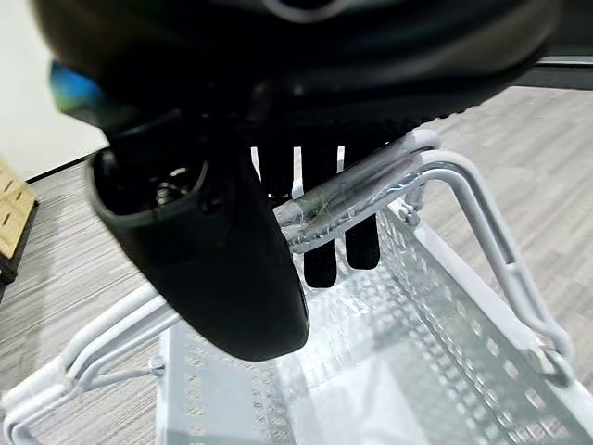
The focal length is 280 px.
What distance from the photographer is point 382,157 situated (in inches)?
4.17

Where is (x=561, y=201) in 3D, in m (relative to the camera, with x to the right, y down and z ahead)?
(0.835, -0.092, 0.867)

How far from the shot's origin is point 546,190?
0.918 meters

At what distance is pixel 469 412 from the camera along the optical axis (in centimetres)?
24.3

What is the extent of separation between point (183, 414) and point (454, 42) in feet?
1.063

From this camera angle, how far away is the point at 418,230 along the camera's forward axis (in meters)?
0.274

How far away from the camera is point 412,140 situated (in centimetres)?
10.7

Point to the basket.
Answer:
[445, 372]

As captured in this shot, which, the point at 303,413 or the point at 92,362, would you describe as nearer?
the point at 92,362

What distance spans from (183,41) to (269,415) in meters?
0.396

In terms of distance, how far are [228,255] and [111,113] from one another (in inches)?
1.35

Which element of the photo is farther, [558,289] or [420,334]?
[558,289]

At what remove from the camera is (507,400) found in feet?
0.616

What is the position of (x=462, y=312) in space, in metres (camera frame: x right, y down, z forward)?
(0.135, 0.066, 0.224)

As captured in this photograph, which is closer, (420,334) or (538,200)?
(420,334)

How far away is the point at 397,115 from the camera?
0.202 feet

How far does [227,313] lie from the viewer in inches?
2.80

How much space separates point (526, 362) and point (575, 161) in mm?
1225
